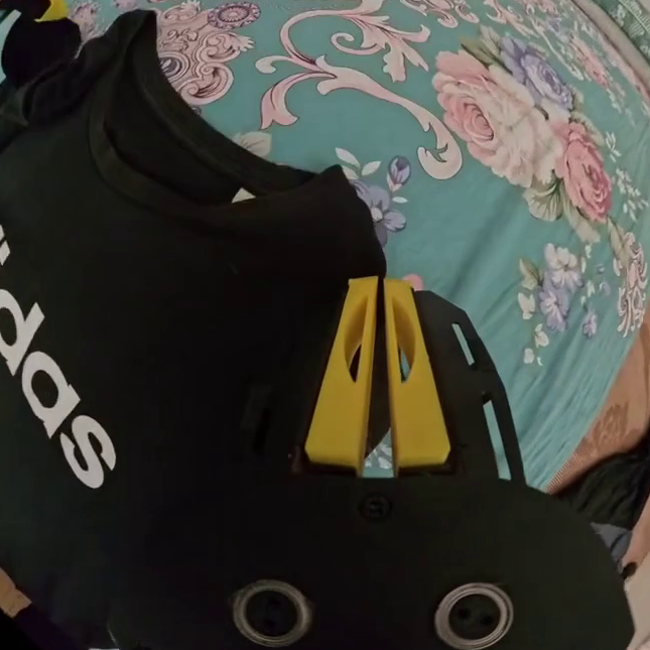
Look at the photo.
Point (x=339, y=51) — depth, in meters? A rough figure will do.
Maybe 0.17 meters.
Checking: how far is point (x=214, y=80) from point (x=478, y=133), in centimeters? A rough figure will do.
Straight line: 23 centimeters.
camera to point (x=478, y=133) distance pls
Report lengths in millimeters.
Maybe 187 millimeters.
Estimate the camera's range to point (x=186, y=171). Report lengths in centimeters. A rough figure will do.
Roughly 16 centimeters.
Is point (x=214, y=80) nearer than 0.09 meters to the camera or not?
no
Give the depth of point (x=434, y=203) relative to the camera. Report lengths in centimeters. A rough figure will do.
I'd estimate 19 centimeters.
